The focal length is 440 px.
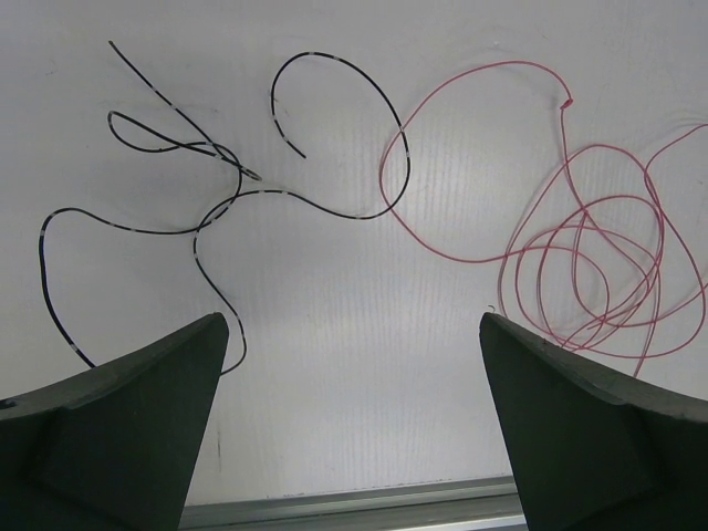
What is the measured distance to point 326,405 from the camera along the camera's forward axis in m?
0.30

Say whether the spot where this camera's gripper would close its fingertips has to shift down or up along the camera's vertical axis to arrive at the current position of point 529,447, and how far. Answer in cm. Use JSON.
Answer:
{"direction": "down", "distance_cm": 2.5}

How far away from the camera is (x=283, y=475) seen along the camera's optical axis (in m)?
0.31

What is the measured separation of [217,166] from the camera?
0.25 m

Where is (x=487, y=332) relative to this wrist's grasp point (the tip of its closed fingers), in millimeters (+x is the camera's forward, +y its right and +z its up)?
(-6, 50, -1)

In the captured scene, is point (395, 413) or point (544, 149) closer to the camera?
point (544, 149)

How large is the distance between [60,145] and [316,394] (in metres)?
0.21

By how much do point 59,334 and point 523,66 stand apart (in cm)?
32.0

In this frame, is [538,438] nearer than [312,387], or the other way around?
[538,438]

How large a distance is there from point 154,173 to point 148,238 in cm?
3.8

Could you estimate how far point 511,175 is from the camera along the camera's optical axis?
0.882 feet

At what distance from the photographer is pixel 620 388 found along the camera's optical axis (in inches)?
3.16

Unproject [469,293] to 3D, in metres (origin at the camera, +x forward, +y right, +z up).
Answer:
(0.288, 0.085, -0.010)

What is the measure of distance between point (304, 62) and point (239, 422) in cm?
22.8

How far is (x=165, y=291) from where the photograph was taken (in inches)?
10.40

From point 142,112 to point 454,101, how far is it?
6.93 inches

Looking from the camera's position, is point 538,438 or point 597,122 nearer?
point 538,438

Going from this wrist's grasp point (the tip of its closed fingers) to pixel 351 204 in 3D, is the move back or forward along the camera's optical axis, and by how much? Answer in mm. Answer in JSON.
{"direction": "forward", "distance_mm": 113}

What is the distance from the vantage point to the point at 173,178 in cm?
24.7

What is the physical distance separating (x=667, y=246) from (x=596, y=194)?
7.1cm

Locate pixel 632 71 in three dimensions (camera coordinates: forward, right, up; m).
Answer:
(0.259, 0.180, 0.128)

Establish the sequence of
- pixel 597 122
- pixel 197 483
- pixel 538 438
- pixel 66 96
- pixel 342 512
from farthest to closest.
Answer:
pixel 342 512 → pixel 197 483 → pixel 597 122 → pixel 66 96 → pixel 538 438

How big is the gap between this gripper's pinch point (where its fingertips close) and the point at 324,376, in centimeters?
15.1

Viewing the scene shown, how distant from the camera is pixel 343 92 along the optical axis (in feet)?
0.80

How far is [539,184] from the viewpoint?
0.27 m

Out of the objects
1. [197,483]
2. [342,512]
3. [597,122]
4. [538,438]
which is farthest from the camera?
[342,512]

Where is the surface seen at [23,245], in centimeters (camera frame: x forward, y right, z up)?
(24.8, -18.0, 1.9)
